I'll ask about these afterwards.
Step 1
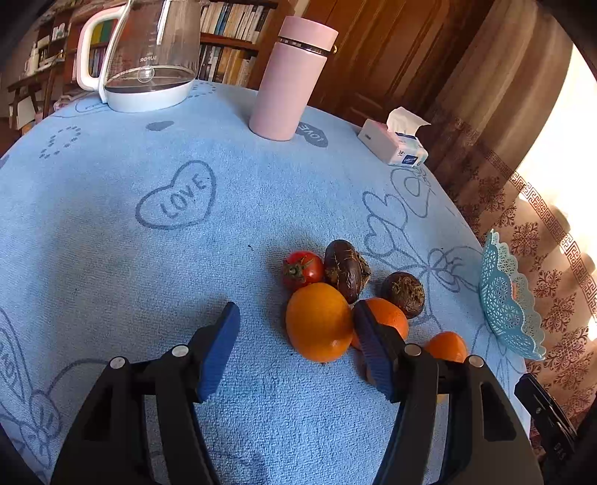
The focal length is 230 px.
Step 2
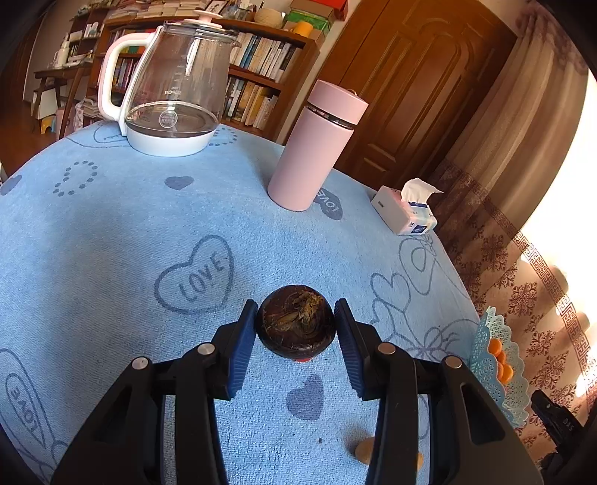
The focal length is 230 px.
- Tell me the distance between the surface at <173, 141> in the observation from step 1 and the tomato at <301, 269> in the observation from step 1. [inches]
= 7.2
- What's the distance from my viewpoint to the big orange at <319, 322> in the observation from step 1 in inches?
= 4.2
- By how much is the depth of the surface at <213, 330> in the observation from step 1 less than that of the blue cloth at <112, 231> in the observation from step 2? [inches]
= 2.4
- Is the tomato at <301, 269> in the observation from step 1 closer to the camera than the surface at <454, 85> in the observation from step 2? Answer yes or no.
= yes
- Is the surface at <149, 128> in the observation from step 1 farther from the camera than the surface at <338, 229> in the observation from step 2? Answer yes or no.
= no
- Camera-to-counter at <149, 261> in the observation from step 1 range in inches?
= 4.7
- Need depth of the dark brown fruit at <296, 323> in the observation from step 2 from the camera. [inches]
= 4.2
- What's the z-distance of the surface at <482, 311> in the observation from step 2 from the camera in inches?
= 22.2
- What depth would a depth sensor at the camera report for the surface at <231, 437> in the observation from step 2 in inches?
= 3.9
